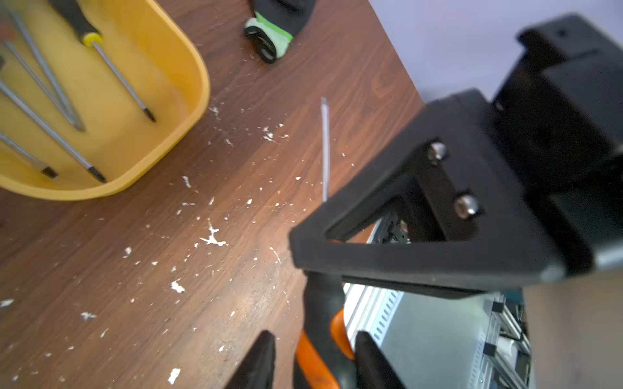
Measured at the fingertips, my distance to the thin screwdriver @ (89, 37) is 298 millimetres.
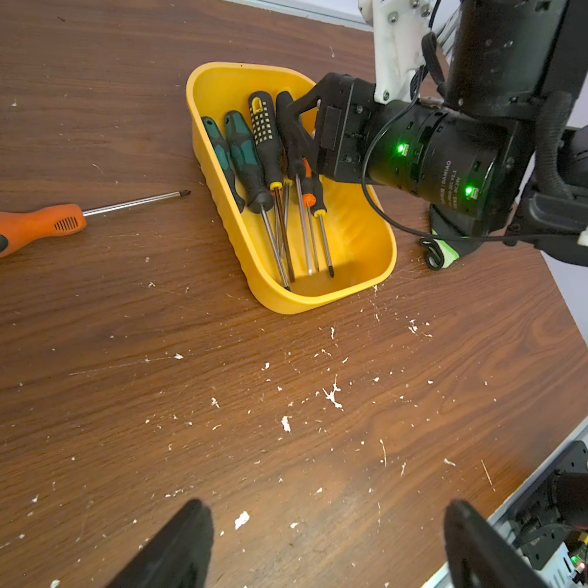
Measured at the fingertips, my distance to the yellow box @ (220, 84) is 374 millimetres.
